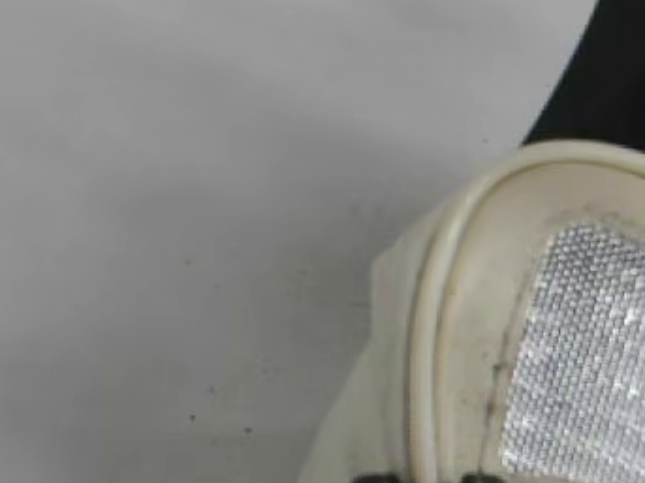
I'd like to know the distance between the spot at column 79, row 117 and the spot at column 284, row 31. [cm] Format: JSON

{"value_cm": 8.2}

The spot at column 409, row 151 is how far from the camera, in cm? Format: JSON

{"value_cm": 33.9}

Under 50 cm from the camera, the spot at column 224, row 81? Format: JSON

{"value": true}

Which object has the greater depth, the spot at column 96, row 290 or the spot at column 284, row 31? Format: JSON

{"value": "spot at column 284, row 31"}

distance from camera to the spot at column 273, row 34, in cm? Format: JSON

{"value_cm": 35.6}

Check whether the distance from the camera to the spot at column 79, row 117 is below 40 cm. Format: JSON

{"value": true}

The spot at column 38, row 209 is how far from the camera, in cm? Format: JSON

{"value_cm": 31.3}

